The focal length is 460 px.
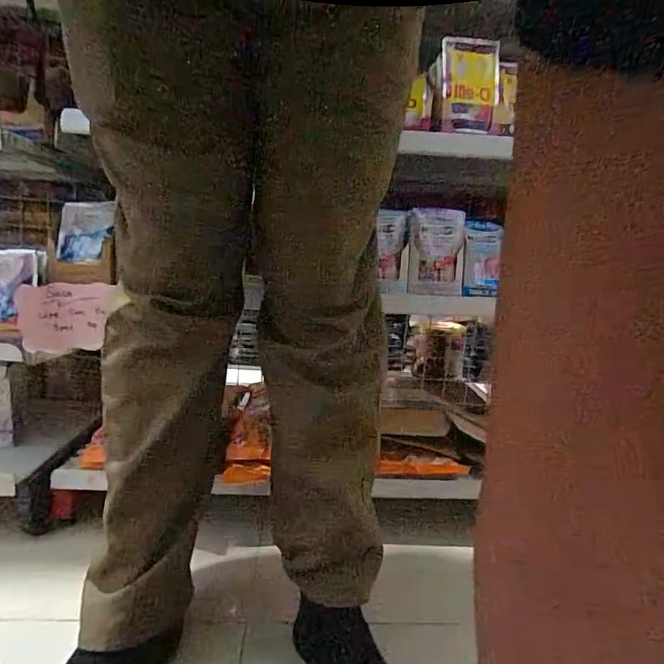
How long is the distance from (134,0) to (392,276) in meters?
0.477

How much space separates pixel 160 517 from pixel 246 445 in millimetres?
233

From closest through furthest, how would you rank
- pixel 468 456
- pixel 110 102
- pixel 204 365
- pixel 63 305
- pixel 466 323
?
pixel 110 102
pixel 204 365
pixel 63 305
pixel 468 456
pixel 466 323

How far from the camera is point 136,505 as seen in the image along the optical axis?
1.716 feet

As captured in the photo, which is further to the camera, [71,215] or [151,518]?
[71,215]

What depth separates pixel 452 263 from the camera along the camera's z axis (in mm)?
738

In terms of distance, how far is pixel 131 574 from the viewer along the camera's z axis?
0.511m

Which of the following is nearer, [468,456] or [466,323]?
[468,456]

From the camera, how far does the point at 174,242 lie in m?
0.522

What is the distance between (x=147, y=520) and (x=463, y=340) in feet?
3.253

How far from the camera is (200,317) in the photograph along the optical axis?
1.806ft

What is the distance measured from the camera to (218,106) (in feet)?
1.590

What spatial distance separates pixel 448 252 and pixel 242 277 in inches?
13.71

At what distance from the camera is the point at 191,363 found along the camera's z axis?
55.5 cm

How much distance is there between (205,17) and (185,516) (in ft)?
1.758

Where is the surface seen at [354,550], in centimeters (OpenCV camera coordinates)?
(2.8, 27.1, 57.5)

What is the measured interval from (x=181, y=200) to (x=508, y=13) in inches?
22.78

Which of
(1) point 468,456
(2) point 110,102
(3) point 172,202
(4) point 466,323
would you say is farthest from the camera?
(4) point 466,323

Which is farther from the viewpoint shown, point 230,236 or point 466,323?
point 466,323

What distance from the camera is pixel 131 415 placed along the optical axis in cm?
53.0

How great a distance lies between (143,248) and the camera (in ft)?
1.678

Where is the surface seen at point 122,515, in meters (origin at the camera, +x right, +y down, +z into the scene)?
(-0.231, 0.202, 0.512)

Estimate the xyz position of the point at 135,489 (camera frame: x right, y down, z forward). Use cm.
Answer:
(-22.1, 17.8, 52.3)
